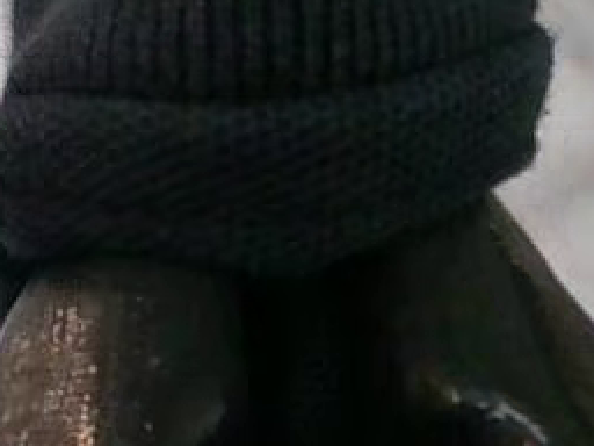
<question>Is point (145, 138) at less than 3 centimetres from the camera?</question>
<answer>no</answer>
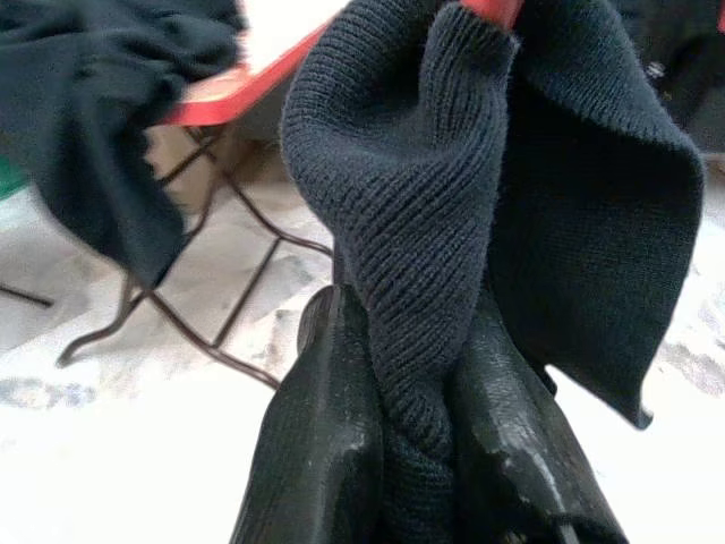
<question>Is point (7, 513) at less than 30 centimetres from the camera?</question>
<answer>no</answer>
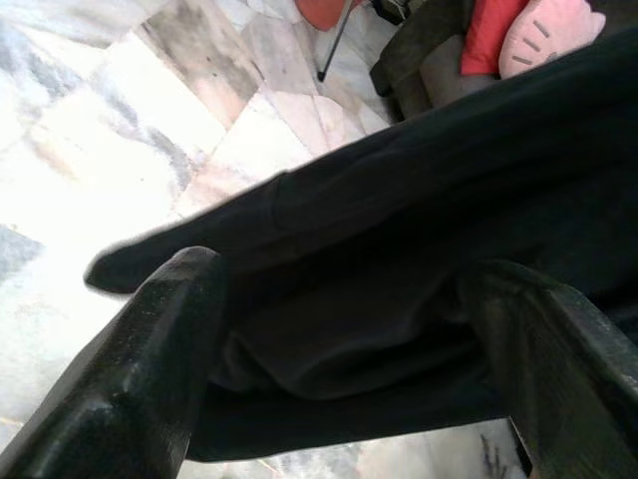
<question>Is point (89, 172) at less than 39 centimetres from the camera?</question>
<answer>no</answer>
